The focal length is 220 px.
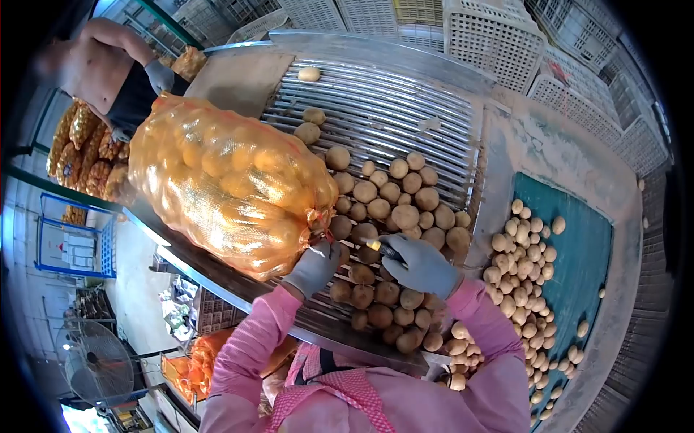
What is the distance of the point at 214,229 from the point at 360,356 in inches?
14.42

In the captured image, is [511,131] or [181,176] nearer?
[181,176]

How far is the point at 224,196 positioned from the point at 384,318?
0.400 meters

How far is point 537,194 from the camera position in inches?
22.73

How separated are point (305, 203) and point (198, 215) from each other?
7.39 inches

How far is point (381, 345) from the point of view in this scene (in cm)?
45.6

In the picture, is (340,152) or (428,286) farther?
(340,152)

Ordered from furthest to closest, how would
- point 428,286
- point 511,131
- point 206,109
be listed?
point 511,131, point 206,109, point 428,286

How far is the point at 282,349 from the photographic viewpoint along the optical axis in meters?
1.073

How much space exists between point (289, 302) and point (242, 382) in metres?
0.159

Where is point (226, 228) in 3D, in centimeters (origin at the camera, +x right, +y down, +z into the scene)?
(-17.6, 1.0, 31.9)

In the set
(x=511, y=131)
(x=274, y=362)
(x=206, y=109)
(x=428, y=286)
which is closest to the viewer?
(x=428, y=286)

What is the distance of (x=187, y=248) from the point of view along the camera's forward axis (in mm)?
557

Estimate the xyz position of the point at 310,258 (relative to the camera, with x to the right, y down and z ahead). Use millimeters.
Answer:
(-49, 66, 389)

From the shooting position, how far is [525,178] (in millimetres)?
595

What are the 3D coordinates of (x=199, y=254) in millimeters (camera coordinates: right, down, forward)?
(-414, 98, 568)

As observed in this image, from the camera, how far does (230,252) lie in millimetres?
335

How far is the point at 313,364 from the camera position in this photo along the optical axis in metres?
0.419

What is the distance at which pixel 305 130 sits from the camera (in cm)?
52.9

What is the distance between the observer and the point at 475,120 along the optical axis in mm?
530

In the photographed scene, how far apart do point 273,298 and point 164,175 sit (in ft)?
1.042

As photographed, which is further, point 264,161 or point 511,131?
point 511,131

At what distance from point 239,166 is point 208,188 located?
2.60 inches
